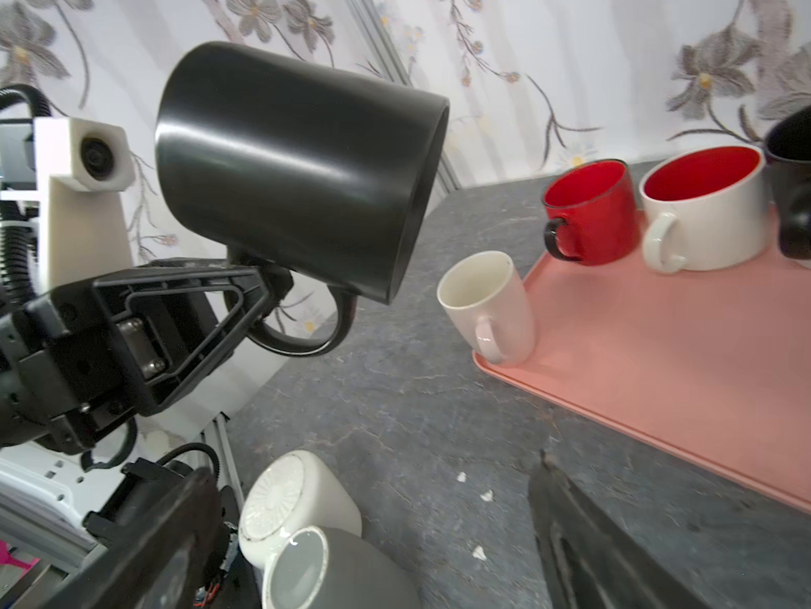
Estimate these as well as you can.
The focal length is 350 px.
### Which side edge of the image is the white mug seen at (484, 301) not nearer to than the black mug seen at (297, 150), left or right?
Left

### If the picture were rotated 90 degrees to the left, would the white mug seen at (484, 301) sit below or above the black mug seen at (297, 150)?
Above

